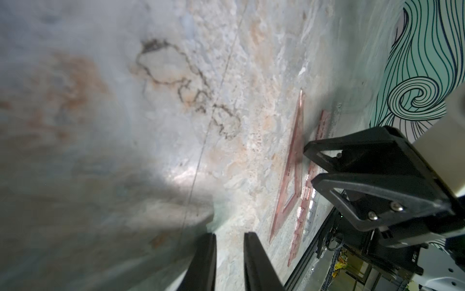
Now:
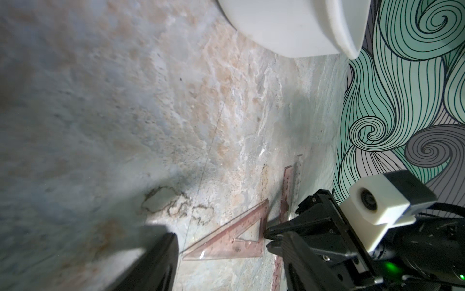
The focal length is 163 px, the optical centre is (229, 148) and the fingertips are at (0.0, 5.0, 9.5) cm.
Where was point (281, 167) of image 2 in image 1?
[319, 106]
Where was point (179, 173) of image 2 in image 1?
[196, 35]
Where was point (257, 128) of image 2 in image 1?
[301, 29]
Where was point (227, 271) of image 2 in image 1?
[250, 211]
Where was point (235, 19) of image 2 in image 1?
out of view
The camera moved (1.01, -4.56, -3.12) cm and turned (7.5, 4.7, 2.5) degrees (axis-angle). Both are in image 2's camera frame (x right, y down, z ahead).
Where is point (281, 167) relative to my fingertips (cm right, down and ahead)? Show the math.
In image 1: (319, 106)
Lens distortion: small, but non-square pixels can throw off triangulation
Depth ~ 21.6 cm
Right of the camera = (x - centre x) * depth / focal length = (281 - 229) * 21.6 / 163 = 6.9 cm
Down from the camera = (y - centre y) * depth / focal length = (167 - 148) * 21.6 / 163 = 2.5 cm
Offset = (right, down, depth) - fingertips = (6.9, 2.5, 21.6) - (0.0, 5.0, 9.5) = (6.9, -2.5, 12.1) cm
Between the fingers? no
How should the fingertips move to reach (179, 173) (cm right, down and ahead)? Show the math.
In image 1: (196, 35)
Lens distortion: small
Corrected for the turn = (196, 35) rotated by (-7.5, -4.7, -2.5) degrees = (181, 64)
Shift in y = 64 - 173 = -109 px
Pixels from centre = 64 - 148 = -84 px
Depth = (focal length * move down - pixels from centre * move ahead) / shift = (163 * (-4.56) - (-84) * (-3.12)) / (-109) = (-743.28 - 262.08) / (-109) = -1005.36 / (-109) = 9.2 cm
Right of the camera = (x - centre x) * depth / focal length = (179 - 229) * 9.2 / 163 = -2.8 cm
Down from the camera = (y - centre y) * depth / focal length = (173 - 148) * 9.2 / 163 = 1.4 cm
Offset = (right, down, depth) - fingertips = (-2.8, 1.4, 9.2) - (0.0, 5.0, 9.5) = (-2.8, -3.6, -0.3) cm
Between the fingers? no
